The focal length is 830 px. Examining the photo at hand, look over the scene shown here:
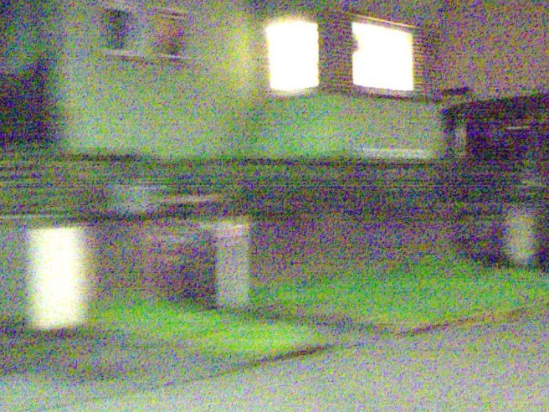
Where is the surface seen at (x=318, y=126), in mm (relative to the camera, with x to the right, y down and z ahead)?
(767, -1412, 15566)

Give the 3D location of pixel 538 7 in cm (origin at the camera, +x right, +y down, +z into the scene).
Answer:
(709, -523, 2421)

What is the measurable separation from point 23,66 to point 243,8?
466 cm

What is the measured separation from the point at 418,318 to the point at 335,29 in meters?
7.60

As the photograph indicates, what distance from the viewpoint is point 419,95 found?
17265 millimetres

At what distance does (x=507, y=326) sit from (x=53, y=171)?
567 cm

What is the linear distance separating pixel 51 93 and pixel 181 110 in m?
2.75

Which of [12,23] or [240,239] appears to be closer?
[240,239]

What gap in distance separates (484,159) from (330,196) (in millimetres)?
9948

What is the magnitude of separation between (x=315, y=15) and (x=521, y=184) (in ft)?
23.3

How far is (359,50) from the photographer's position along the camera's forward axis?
15.9 meters

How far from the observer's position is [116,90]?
1367 centimetres

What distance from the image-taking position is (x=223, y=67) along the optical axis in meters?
15.7

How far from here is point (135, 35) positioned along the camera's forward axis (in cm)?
1415

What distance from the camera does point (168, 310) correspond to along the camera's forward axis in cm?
856

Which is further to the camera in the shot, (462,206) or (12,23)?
(462,206)

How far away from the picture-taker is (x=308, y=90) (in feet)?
51.2

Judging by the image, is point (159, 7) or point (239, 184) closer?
point (239, 184)

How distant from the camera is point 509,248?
16.8m

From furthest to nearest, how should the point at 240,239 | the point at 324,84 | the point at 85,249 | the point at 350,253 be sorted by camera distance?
the point at 324,84, the point at 350,253, the point at 240,239, the point at 85,249

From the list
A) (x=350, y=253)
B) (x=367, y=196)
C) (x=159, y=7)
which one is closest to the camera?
(x=350, y=253)

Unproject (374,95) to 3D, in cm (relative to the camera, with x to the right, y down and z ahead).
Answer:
(183, -202, 1624)

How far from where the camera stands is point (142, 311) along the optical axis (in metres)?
8.77
